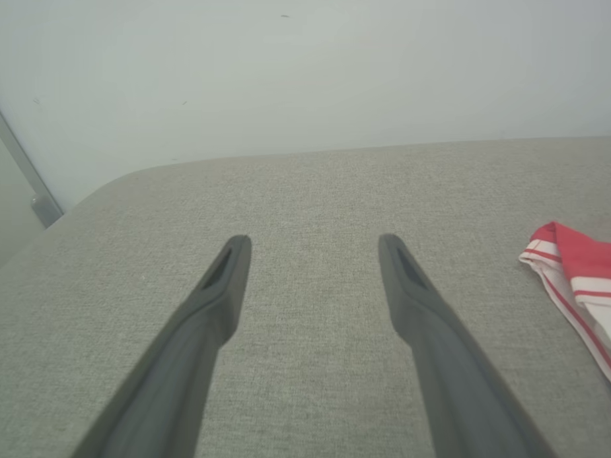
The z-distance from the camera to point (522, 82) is 51 centimetres.
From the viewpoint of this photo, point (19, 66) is 61 centimetres away.
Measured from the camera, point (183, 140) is 66 centimetres away.
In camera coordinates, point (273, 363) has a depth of 20 centimetres.
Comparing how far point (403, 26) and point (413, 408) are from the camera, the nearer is point (413, 408).
